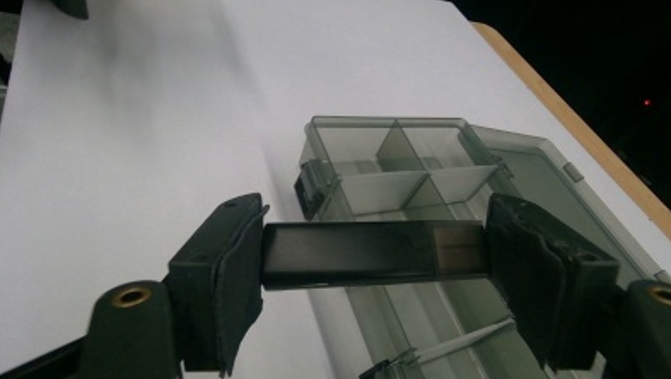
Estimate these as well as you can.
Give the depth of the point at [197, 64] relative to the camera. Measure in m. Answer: About 0.297 metres.
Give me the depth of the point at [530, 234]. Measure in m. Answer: About 0.071 metres.
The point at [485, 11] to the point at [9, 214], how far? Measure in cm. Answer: About 151.8 centimetres.
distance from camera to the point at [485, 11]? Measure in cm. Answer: About 134.9 centimetres.
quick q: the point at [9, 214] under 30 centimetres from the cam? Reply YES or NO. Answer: YES.
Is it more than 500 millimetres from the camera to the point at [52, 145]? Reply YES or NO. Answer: NO.
